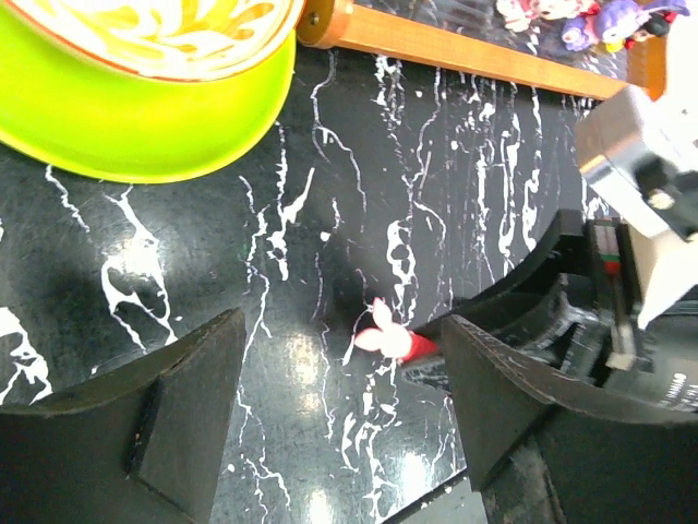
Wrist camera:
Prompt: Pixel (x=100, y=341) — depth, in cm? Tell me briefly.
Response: In camera coordinates, pixel (x=100, y=341) has a depth of 17.7 centimeters.

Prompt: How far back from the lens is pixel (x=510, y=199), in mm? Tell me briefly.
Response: The camera sees pixel (x=510, y=199) at a depth of 368 millimeters.

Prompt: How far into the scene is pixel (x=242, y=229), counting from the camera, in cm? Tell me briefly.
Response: The z-distance from the camera to pixel (x=242, y=229) is 21.5 centimeters.

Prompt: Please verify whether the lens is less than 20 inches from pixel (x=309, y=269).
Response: yes

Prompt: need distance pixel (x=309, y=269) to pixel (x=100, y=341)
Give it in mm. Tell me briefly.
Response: The direct distance between pixel (x=309, y=269) and pixel (x=100, y=341) works out to 108 millimeters.

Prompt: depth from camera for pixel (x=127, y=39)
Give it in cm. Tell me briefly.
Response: The depth of pixel (x=127, y=39) is 15.7 centimeters.

